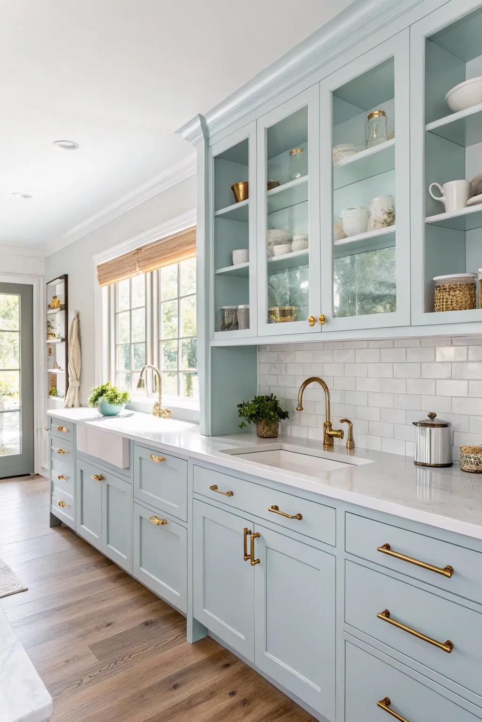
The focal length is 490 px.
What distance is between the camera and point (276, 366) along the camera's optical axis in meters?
2.75

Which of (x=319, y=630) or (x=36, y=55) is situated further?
(x=36, y=55)

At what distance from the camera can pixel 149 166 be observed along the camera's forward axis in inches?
130

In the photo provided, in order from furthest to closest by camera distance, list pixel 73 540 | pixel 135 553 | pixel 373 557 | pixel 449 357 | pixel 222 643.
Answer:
pixel 73 540, pixel 135 553, pixel 222 643, pixel 449 357, pixel 373 557

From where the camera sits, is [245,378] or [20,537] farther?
[20,537]

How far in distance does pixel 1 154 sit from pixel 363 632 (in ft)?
10.7

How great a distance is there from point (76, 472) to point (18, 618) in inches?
42.5

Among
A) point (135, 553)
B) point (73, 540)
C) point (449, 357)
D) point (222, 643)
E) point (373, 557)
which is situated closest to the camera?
point (373, 557)

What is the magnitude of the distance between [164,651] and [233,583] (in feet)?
1.76

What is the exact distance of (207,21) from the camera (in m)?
1.88

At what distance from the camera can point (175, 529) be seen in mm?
2379

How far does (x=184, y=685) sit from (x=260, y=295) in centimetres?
168

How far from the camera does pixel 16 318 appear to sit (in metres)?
5.61

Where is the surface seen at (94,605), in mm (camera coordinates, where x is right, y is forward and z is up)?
(-781, 2637, -1309)

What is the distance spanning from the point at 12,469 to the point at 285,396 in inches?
163

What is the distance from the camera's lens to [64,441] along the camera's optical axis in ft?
12.0

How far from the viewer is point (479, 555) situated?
1196mm

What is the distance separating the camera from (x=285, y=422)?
8.79ft

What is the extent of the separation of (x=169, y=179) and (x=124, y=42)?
141 centimetres

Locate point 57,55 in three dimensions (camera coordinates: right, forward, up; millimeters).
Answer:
(-774, 2084, 1293)

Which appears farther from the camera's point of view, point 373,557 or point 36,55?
point 36,55

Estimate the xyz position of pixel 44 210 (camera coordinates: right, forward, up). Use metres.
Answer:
(-1.71, 4.30, 1.31)

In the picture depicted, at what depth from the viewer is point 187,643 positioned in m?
2.27
